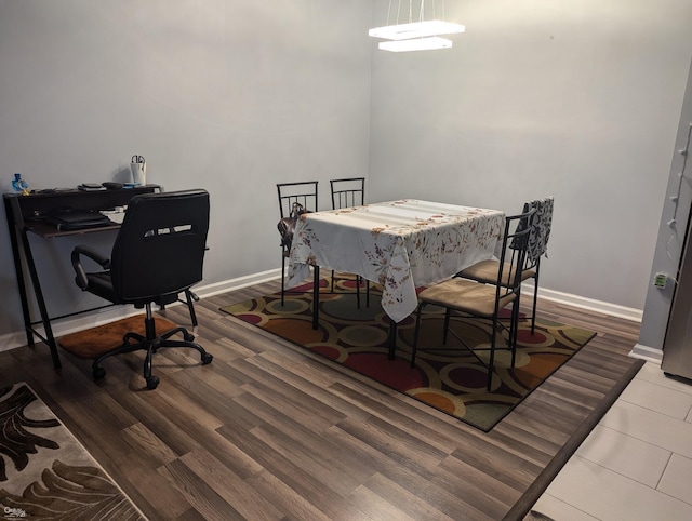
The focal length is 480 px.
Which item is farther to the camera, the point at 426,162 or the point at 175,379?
the point at 426,162

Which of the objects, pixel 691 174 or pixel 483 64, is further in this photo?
pixel 483 64

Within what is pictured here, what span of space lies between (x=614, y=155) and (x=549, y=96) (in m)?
0.67

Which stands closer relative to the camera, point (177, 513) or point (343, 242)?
point (177, 513)

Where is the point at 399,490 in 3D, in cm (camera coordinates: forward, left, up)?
(188, -21, -89)

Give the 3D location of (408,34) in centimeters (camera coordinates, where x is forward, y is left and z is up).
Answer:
(283, -36, 132)

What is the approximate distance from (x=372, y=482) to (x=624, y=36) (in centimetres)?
336

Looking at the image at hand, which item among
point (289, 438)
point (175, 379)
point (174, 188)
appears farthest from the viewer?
point (174, 188)

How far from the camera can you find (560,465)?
2.03 metres

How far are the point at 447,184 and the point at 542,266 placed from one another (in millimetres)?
1118

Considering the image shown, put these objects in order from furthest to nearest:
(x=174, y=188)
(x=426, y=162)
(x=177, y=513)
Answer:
(x=426, y=162)
(x=174, y=188)
(x=177, y=513)

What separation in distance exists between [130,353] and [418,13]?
3.69 meters

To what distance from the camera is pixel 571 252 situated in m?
3.86

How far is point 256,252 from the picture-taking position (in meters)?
4.32

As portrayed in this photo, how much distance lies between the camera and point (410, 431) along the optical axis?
2.25 meters

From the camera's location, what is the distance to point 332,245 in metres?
2.95

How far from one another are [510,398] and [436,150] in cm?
263

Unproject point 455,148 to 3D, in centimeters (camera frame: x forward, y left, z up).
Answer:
(434, -98, 100)

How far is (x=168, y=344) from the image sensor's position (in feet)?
9.14

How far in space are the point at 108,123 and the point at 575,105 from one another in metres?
3.32

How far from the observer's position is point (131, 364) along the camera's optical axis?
111 inches

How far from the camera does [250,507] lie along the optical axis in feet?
5.84

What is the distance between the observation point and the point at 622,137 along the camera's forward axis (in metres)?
3.47
